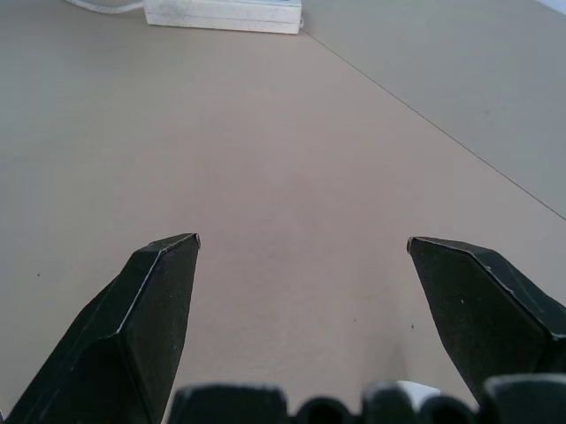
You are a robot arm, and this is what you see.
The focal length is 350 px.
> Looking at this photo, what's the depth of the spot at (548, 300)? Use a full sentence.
From the viewpoint of this photo, the spot at (548, 300) is 6.3 cm away.
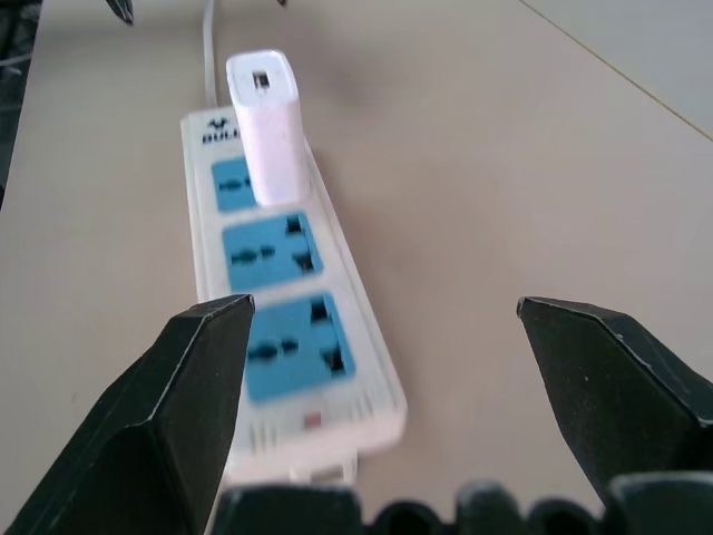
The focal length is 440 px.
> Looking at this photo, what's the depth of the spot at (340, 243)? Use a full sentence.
From the viewpoint of this photo, the spot at (340, 243) is 18.3 cm away.
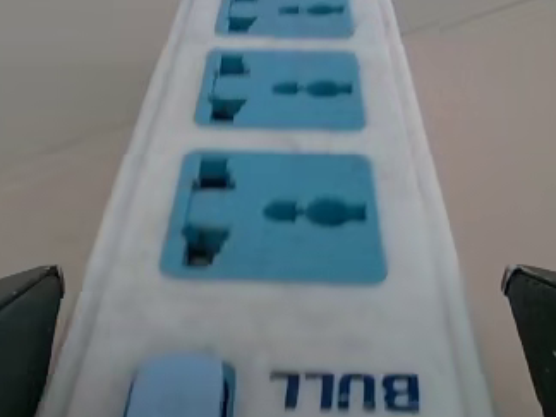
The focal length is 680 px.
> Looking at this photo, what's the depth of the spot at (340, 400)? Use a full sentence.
From the viewpoint of this photo, the spot at (340, 400) is 7.6 cm away.
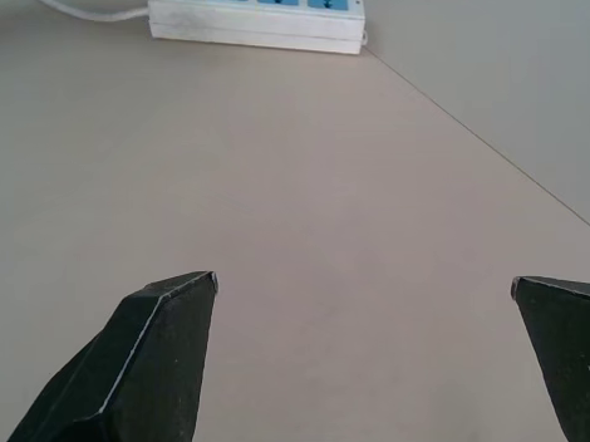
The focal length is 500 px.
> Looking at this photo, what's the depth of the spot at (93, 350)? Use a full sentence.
From the viewpoint of this photo, the spot at (93, 350) is 6.6 cm away.
